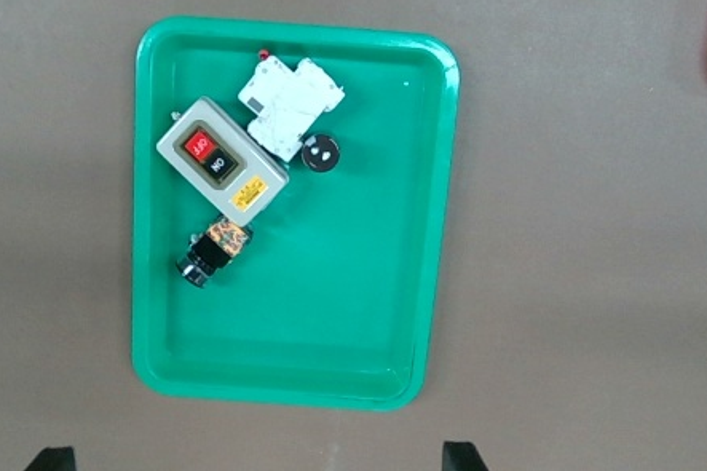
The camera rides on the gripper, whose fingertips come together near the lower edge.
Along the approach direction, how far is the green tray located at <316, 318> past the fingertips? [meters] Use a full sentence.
The along-axis distance from the fingertips to the green tray works out to 0.407 m.
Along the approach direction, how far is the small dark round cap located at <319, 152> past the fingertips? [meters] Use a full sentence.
The along-axis distance from the fingertips to the small dark round cap located at <319, 152> works out to 0.338 m.
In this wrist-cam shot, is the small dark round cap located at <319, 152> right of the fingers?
yes
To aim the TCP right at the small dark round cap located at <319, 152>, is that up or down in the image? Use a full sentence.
To face the small dark round cap located at <319, 152> head-on, the arm should shift in its camera frame up.
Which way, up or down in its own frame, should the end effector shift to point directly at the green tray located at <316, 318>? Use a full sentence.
In the gripper frame, pointing straight at the green tray located at <316, 318> requires the gripper to move down.
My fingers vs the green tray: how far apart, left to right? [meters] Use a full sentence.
Laterally, the green tray lies away from the gripper tips by 0.023 m right.
